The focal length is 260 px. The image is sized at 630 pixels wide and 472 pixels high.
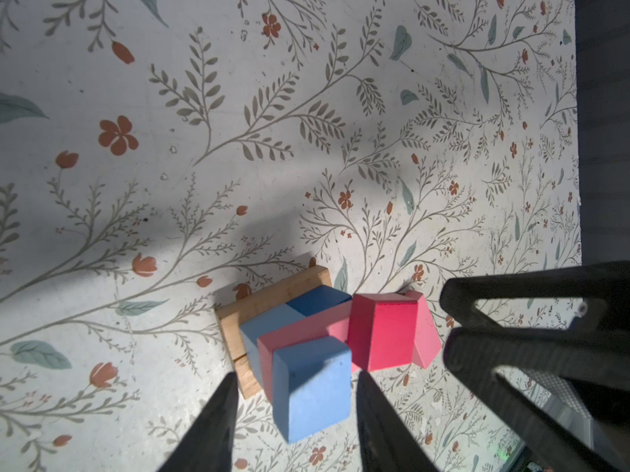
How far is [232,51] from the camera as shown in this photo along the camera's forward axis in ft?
0.489

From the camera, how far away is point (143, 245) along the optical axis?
5.15 inches

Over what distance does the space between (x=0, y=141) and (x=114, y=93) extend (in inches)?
1.89

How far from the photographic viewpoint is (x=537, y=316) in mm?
410

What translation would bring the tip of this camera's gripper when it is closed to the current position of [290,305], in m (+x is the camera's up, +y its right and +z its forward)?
(0.012, -0.008, 0.063)

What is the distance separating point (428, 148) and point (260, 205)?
0.172 metres

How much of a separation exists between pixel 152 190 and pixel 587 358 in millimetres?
176

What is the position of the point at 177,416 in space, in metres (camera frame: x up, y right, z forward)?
(-0.096, -0.078, 0.145)

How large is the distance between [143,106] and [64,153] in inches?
1.59

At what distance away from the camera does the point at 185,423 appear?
148 millimetres

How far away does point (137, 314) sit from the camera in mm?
131

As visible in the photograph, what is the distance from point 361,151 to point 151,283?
0.165 metres

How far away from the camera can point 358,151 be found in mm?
206

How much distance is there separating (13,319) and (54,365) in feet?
0.086

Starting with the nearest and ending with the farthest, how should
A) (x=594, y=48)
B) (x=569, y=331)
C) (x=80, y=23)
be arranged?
(x=569, y=331) < (x=80, y=23) < (x=594, y=48)

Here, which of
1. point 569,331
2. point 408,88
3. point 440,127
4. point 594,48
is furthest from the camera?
point 594,48

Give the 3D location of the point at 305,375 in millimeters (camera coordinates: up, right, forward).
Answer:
(-49, -4, 101)

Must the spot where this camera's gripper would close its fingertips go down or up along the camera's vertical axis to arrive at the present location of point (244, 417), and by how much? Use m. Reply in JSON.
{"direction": "down", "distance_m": 0.058}

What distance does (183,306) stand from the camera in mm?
143

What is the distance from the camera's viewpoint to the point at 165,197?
0.442 feet

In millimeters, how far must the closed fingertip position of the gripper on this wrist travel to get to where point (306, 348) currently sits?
19

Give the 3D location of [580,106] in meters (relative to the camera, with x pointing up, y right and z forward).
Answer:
(0.199, 0.433, 0.467)

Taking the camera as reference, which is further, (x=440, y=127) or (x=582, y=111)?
(x=582, y=111)

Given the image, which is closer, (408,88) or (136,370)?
(136,370)

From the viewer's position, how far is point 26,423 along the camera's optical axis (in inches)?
4.31

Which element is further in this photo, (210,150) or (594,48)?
(594,48)

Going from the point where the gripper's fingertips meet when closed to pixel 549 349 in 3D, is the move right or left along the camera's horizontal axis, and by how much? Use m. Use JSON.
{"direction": "right", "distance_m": 0.076}
